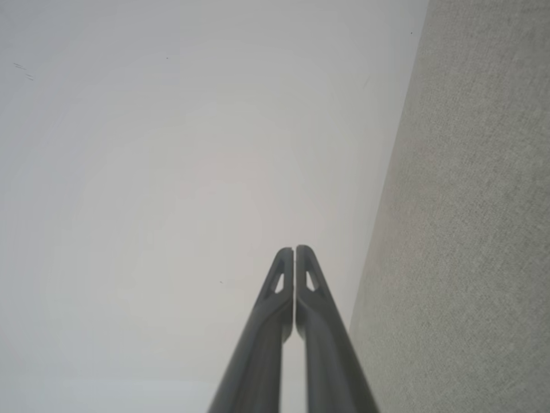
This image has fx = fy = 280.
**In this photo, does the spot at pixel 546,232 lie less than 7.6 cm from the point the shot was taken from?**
No.

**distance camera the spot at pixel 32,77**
About 46.0 cm from the camera.

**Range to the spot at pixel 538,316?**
Close to 14.1 cm.

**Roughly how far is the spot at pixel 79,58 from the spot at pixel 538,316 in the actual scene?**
Looks like 62.3 cm.

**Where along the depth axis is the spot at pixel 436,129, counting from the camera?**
That's 25.5 cm.

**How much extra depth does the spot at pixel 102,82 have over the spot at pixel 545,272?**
32.8 cm behind.

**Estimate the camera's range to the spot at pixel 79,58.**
It's 45.0 cm away.

